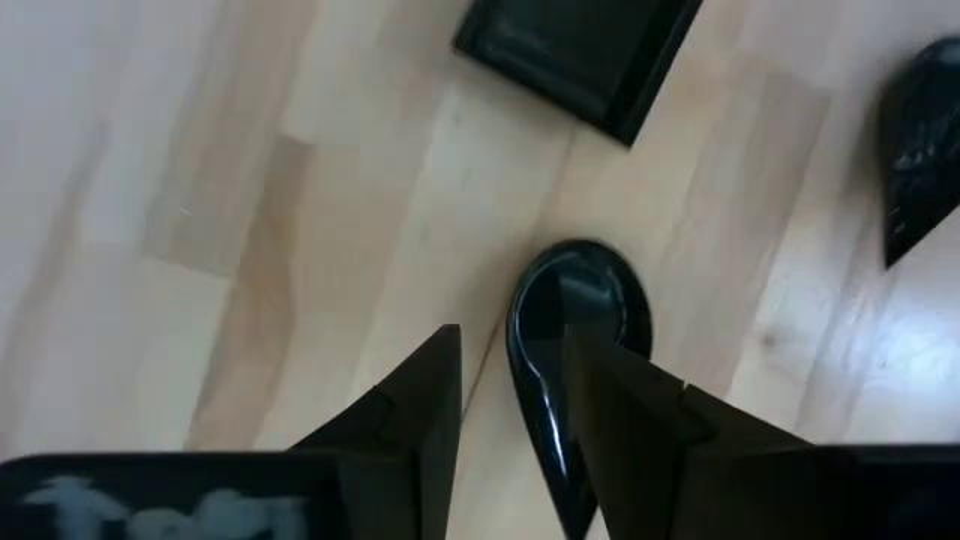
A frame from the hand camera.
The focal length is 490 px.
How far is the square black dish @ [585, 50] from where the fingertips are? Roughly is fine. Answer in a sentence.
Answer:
The square black dish @ [585, 50] lies roughly 10 centimeters from the fingertips.
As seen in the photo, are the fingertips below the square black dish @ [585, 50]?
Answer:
Yes.
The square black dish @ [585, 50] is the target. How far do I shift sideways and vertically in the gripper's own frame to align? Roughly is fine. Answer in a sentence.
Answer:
To center the square black dish @ [585, 50] on the tool axis, the gripper moves 2 centimeters to the right and 7 centimeters up.
